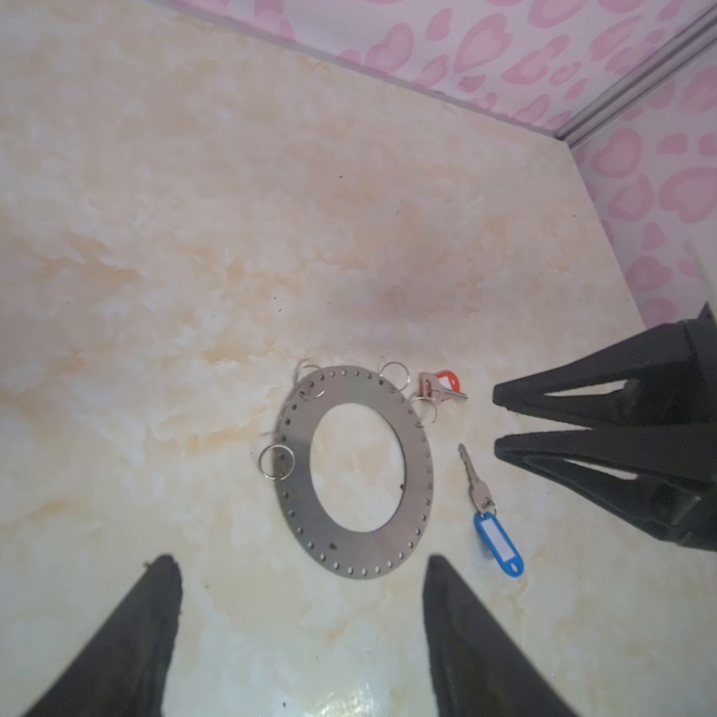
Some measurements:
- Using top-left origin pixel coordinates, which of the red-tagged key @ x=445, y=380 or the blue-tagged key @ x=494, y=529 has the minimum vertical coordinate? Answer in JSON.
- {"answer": "the red-tagged key"}
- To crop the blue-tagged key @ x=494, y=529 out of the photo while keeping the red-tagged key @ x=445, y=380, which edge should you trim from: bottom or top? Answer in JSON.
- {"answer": "bottom"}
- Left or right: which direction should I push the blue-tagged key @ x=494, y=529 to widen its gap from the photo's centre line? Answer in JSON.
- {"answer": "right"}
